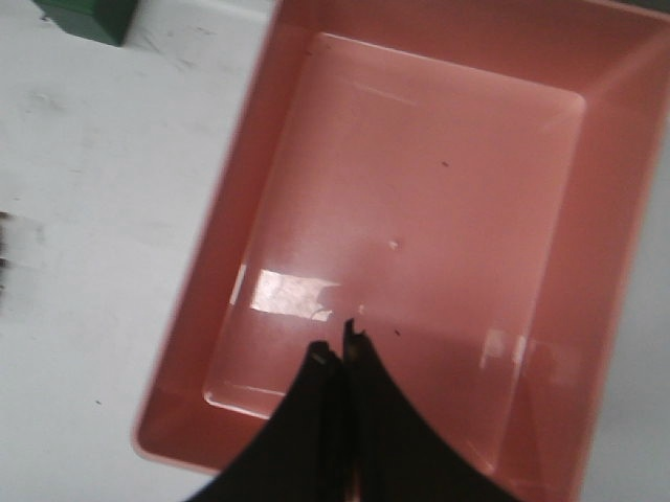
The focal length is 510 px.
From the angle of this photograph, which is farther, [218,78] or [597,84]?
[218,78]

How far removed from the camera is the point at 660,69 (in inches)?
12.11

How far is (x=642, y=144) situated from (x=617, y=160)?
0.077 feet

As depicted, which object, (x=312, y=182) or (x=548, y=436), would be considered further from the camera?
(x=312, y=182)

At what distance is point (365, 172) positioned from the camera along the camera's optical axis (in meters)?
0.39

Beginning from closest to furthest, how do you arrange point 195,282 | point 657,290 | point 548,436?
point 195,282 → point 548,436 → point 657,290

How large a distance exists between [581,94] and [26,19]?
0.44 m

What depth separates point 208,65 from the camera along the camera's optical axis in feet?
1.33

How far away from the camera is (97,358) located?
1.252 feet

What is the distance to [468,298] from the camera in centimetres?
38.3

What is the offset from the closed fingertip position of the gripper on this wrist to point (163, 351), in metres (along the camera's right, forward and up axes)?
(-0.093, 0.161, -0.029)

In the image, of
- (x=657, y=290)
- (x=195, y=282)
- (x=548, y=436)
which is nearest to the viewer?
(x=195, y=282)

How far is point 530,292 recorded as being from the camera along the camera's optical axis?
385mm

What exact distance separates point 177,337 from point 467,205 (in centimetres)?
22.9

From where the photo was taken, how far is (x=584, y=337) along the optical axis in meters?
0.31

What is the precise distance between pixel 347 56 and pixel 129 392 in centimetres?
30.0

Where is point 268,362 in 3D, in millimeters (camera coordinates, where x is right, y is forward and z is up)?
(-46, 374, -90)

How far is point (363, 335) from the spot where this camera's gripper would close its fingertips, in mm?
261

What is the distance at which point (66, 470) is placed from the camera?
374 millimetres

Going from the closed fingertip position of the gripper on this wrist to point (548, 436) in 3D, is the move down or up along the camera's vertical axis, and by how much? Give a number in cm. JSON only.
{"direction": "down", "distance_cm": 8.8}

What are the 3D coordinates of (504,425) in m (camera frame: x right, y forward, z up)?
(0.123, 0.370, -0.133)

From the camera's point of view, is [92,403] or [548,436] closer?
[548,436]

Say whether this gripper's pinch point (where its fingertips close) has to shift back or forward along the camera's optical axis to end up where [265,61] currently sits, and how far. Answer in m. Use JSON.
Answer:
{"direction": "forward", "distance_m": 0.183}

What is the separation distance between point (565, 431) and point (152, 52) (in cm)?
39.1

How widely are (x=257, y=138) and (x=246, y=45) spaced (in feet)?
0.40

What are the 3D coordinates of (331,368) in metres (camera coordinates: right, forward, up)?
(0.000, 0.098, -0.025)

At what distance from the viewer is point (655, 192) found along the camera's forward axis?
0.39m
